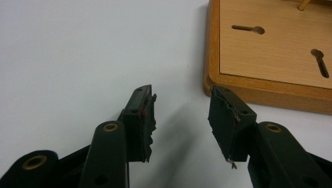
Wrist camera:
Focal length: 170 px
Please tell me the depth of the board seen at [270, 55] as seen from the camera. A rough figure will do.
=> about 13 centimetres
Please tell me the depth of the surface at [13, 135] as seen from the camera. A rough figure will do.
=> about 11 centimetres
Please tell me the depth of the surface at [205, 144] as seen from the camera. A rough figure will do.
=> about 11 centimetres
Please tell me the depth of the surface at [74, 58] as seen from the camera. A rough figure will do.
=> about 15 centimetres
Please tell me the depth of the surface at [307, 8] as seen from the camera. A rough figure will do.
=> about 16 centimetres
Please tell me the depth of the surface at [297, 42] as seen from the camera. A rough figure will do.
=> about 14 centimetres
Range to the surface at [39, 67]? A rough figure will do.
=> about 14 centimetres
